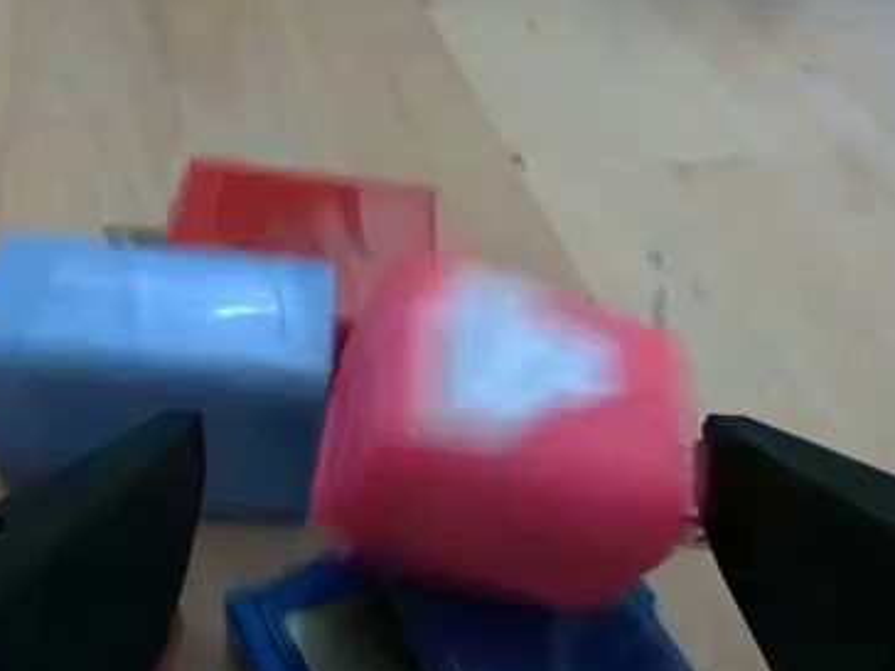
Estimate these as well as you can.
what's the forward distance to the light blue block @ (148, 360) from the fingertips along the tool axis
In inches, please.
0.4 in

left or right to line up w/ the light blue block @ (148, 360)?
left

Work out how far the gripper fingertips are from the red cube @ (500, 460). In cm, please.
2.2 cm

